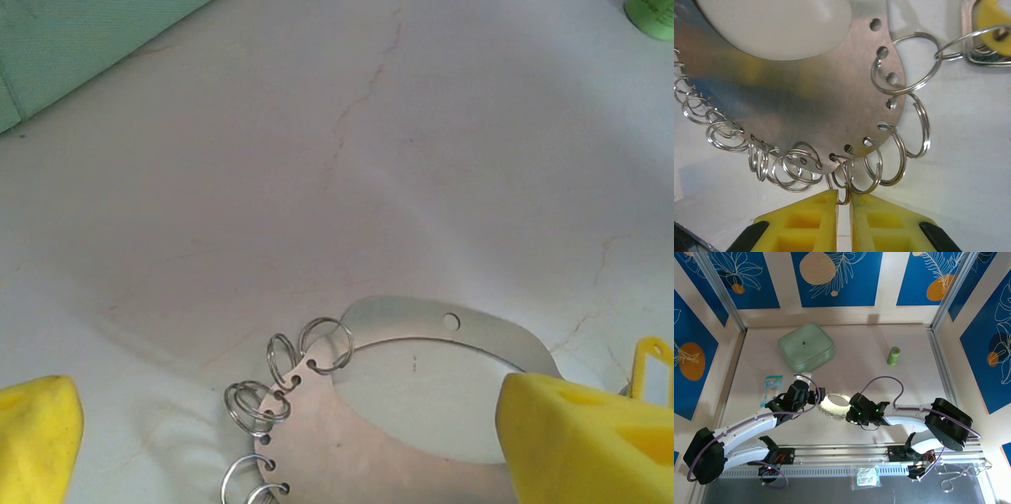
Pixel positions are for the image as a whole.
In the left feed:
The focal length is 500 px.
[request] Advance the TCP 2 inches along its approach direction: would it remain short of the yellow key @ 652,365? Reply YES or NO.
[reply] YES
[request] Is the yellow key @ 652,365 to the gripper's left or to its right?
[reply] I'd say right.
